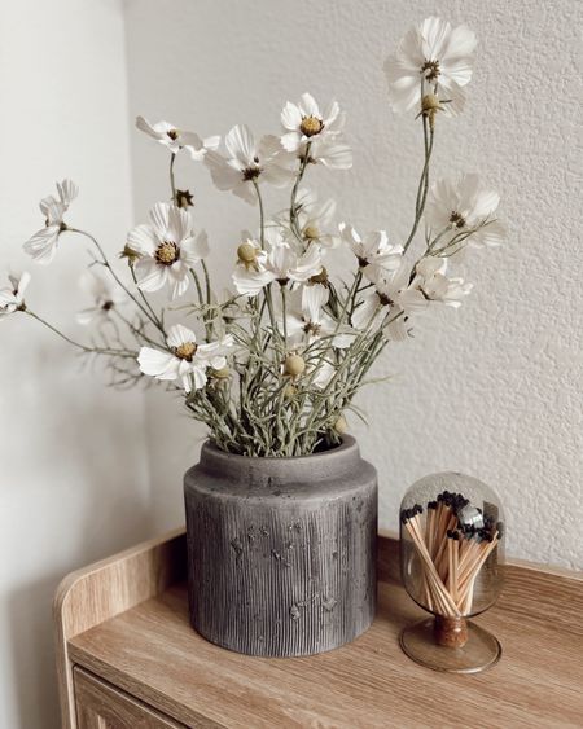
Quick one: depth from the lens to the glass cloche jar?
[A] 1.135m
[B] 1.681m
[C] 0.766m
[C] 0.766m
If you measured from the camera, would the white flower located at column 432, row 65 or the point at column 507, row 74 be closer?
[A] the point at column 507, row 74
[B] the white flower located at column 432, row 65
[B] the white flower located at column 432, row 65
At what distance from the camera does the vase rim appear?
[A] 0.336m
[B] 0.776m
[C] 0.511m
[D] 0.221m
[B] 0.776m
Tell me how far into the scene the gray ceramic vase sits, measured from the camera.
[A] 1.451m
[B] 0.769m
[B] 0.769m
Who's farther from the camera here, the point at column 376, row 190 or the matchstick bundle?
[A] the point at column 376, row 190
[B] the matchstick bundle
[A] the point at column 376, row 190
